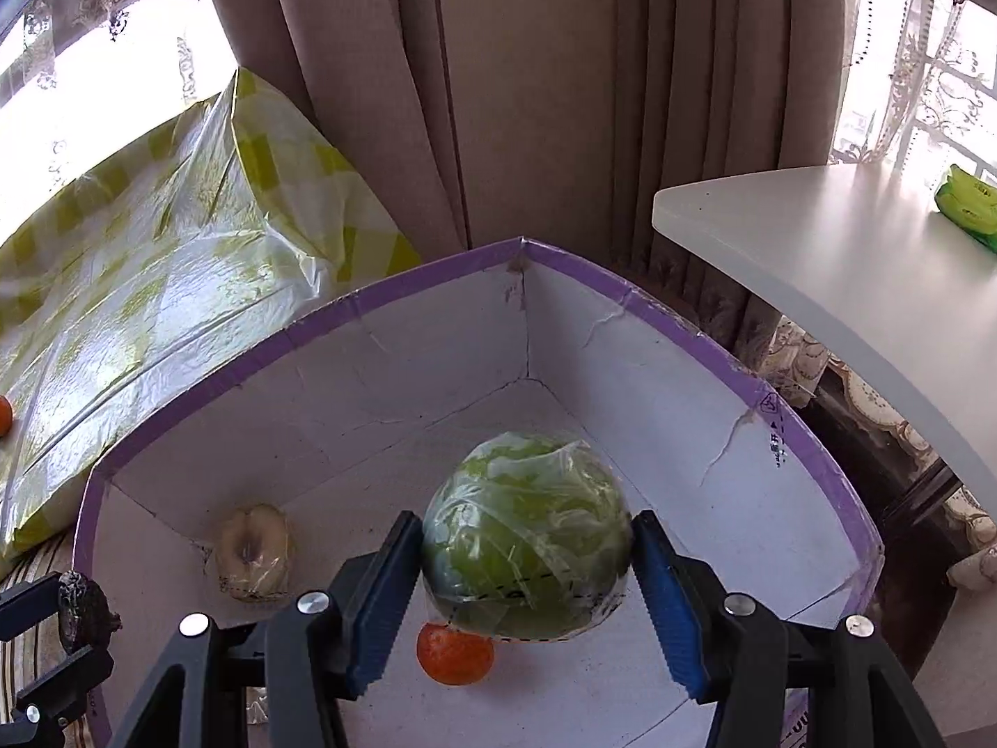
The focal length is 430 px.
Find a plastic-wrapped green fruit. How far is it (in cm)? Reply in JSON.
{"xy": [525, 533], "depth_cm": 9.5}
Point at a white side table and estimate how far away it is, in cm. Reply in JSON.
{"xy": [873, 244], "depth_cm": 22.8}
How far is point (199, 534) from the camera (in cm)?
22.8
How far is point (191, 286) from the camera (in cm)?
25.9
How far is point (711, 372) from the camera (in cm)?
17.9
